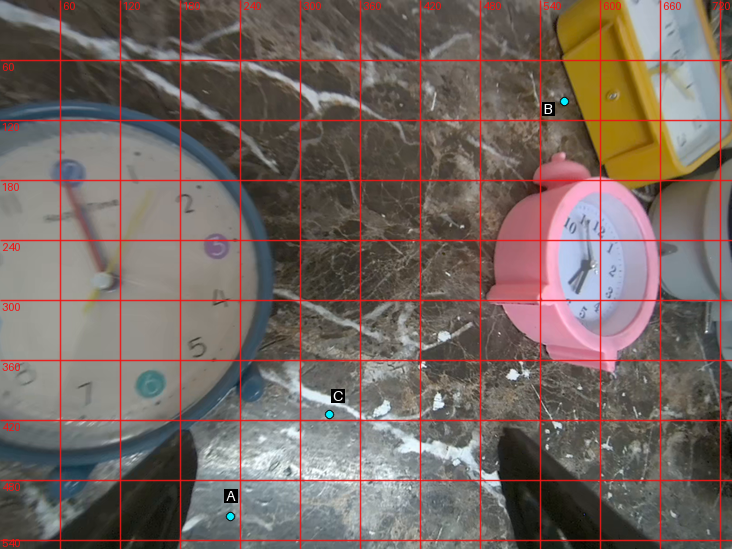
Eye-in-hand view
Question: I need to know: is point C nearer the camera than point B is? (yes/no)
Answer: Yes.

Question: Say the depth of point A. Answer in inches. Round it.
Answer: About 6 inches.

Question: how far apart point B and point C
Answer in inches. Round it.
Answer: About 11 inches.

